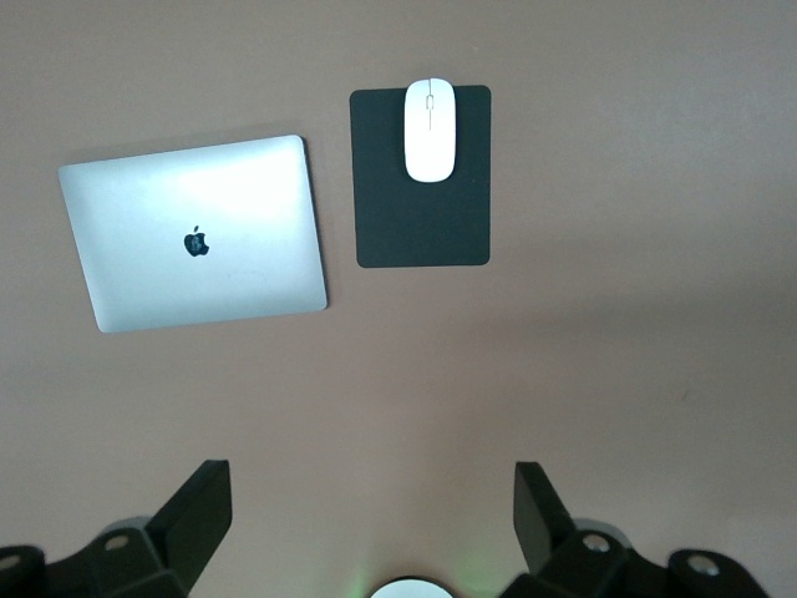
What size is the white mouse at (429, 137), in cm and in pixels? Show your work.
Physical span ≈ 11.4 cm
Edge pixels: (429, 79), (429, 182)
Span in pixels = 182 − 79 = 103 px
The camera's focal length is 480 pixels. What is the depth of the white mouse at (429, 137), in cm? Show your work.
Distance from the camera = focal length × physical span ÷ span in pixels = 480 × 11.4 ÷ 103 = 53.1 cm
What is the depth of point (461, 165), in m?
0.575
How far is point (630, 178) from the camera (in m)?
0.574
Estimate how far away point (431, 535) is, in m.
0.689
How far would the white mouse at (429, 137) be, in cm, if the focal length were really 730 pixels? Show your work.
Distance from the camera = focal length × physical span ÷ span in pixels = 730 × 11.4 ÷ 103 = 80.8 cm
